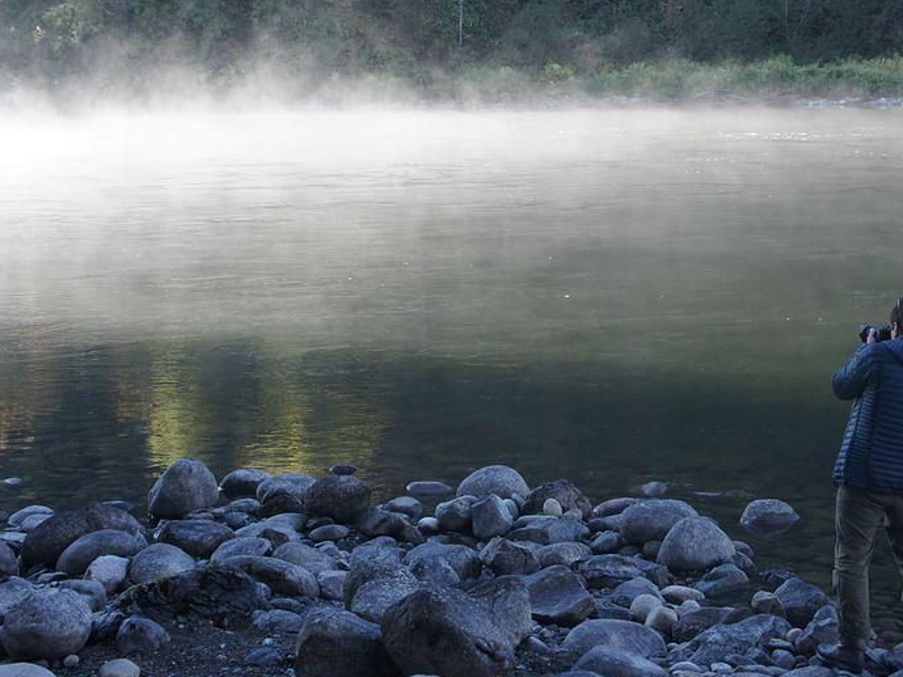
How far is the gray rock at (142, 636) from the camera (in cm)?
756.6
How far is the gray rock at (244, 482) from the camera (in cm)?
1047.7
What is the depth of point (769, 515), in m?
9.680
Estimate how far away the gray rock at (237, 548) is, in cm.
895.3
